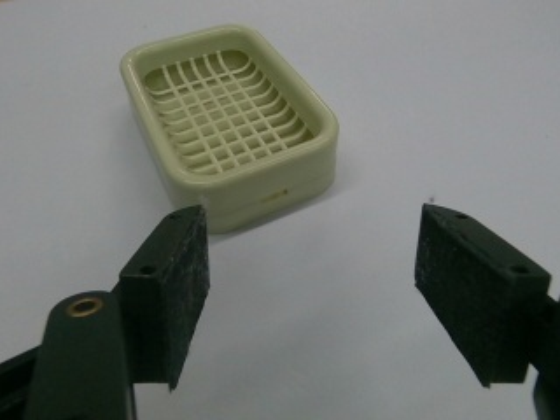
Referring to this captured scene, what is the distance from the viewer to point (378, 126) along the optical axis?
0.747 ft

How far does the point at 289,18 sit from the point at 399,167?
0.172m

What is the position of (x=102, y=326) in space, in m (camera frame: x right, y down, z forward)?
(-0.029, 0.019, 0.061)

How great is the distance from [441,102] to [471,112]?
0.74 inches

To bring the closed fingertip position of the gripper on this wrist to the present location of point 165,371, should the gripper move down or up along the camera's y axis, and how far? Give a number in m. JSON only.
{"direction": "down", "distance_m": 0.024}

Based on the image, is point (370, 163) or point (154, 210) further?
point (370, 163)

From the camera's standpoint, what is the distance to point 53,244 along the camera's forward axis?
17.7 cm

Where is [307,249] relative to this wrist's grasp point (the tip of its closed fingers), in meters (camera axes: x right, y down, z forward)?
(0.005, 0.011, 0.063)

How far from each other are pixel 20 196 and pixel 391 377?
196mm

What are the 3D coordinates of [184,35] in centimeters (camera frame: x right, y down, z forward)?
(-5.7, -10.5, 22.6)

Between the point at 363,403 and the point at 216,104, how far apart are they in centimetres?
16.3

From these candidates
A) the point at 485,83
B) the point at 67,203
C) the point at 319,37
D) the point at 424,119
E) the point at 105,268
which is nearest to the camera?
the point at 105,268

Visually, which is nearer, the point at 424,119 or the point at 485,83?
the point at 424,119

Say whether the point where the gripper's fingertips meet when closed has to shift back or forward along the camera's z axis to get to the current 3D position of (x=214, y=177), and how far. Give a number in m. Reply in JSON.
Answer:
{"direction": "forward", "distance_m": 0.046}

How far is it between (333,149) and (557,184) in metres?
0.124

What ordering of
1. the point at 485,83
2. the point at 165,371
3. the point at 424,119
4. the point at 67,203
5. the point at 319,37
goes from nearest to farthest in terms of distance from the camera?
the point at 165,371
the point at 67,203
the point at 424,119
the point at 485,83
the point at 319,37

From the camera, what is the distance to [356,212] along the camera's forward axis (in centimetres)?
19.0

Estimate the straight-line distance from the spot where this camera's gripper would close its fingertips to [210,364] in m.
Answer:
0.070

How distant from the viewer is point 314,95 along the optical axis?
194 mm

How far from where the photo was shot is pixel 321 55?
27.3cm

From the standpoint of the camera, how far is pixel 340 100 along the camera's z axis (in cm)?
24.3

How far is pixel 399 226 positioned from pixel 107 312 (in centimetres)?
14.9

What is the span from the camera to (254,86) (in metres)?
0.221

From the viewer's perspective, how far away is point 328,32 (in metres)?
0.292

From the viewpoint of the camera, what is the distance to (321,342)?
0.151m

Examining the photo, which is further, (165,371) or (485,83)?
(485,83)

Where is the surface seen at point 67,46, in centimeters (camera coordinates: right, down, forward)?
(-15.8, -12.2, 27.8)
